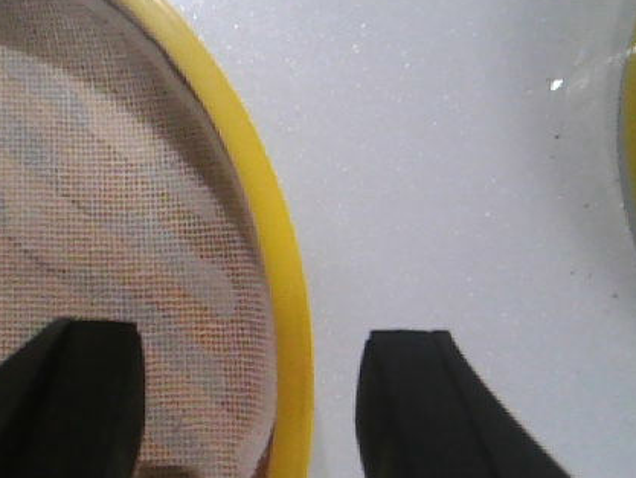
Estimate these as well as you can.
Let me know the depth of the point at (185, 170).
1) 17.4 centimeters
2) 25.3 centimeters
=> 1
Depth-wise, the point at (366, 171) or the point at (519, 460): which comes first?
1) the point at (366, 171)
2) the point at (519, 460)
=> 2
Depth estimate for the point at (388, 448), please.
1) 21.4 centimeters
2) 9.8 centimeters
3) 4.5 centimeters
4) 2.0 centimeters
=> 2
Which lies at the greater depth: the point at (392, 472) or the point at (276, 5)?
1) the point at (276, 5)
2) the point at (392, 472)
=> 1
How far apart are the point at (276, 5) and the point at (392, 472) in real space, point to point?
1) 2.0 centimeters
2) 7.9 centimeters
3) 4.0 centimeters
4) 15.7 centimeters
=> 4
Is the point at (186, 251) less than 40 centimeters away from where the picture was taken?
1) Yes
2) No
=> 1
